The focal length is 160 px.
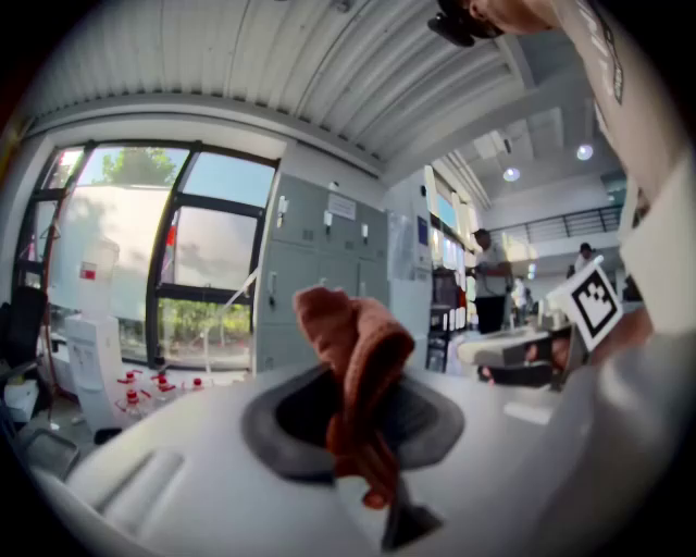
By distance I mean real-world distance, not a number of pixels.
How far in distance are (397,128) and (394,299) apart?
1864 millimetres

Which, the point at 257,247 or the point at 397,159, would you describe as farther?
the point at 397,159

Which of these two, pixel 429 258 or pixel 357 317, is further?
pixel 429 258

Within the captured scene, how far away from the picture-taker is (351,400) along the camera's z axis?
73 mm

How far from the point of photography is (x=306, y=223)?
94.6 cm

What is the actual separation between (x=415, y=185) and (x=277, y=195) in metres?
2.509

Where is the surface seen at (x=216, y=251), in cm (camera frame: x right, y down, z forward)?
(-127.1, -25.4, 130.4)

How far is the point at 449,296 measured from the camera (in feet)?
7.582

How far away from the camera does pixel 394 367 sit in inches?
2.94

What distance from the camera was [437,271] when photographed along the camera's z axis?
244.7 centimetres

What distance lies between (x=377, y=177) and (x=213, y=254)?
2124 millimetres

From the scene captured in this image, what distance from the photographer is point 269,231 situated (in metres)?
0.825

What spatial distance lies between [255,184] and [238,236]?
606mm

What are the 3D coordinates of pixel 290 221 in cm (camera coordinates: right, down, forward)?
(-34.4, -33.3, 89.4)

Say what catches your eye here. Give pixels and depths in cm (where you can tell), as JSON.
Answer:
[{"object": "cloth", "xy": [355, 364]}, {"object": "lockers", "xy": [315, 276], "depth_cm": 95.7}]

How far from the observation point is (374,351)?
0.240 ft

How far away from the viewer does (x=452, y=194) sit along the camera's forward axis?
4.136 m

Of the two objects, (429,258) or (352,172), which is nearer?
(352,172)
